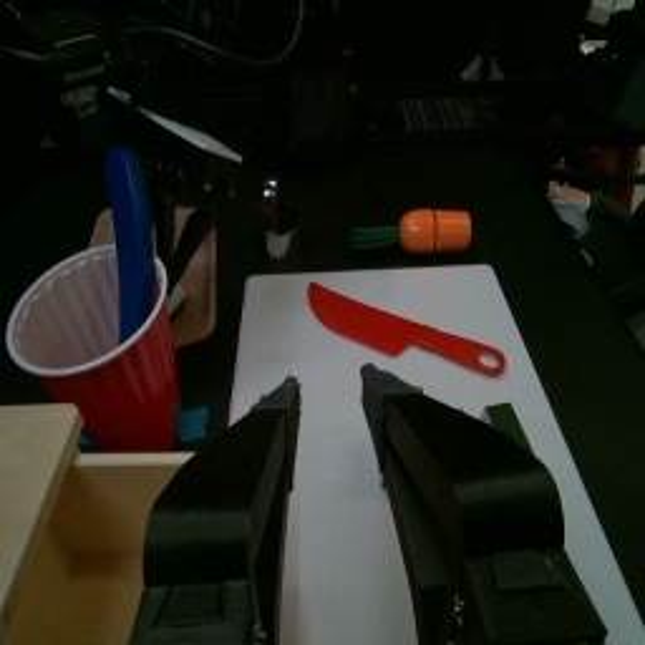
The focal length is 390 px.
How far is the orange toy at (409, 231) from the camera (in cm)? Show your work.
Actual span ~ 11.8 cm
Edges: (353, 231), (469, 231)
Span in the image = 469 - 353 = 116 px
Depth = focal length * actual span / span in the image = 390 * 11.8 / 116 = 39.7 cm
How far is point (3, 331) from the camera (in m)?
0.37
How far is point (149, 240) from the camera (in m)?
0.25
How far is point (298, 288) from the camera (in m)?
0.39
